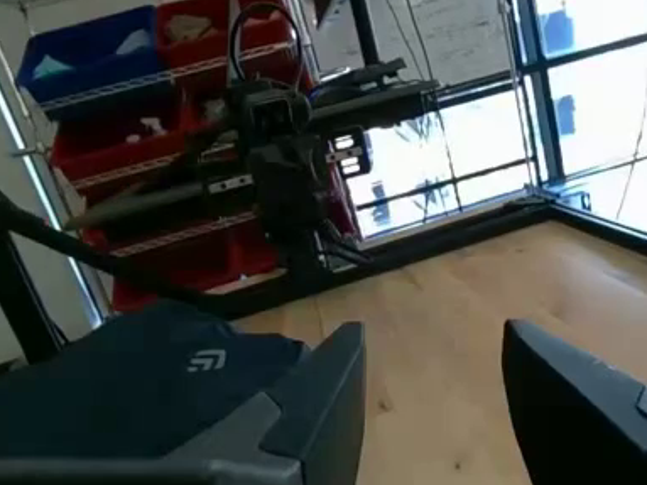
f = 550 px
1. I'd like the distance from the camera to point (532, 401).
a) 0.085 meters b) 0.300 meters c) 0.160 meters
a
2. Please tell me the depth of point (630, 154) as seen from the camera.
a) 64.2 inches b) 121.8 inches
b
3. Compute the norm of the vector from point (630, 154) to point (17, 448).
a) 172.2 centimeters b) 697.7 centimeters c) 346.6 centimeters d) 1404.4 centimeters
c
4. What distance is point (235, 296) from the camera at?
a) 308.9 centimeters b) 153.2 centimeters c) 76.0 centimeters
c
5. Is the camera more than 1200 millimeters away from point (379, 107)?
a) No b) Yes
a
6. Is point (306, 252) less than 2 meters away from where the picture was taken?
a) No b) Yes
b
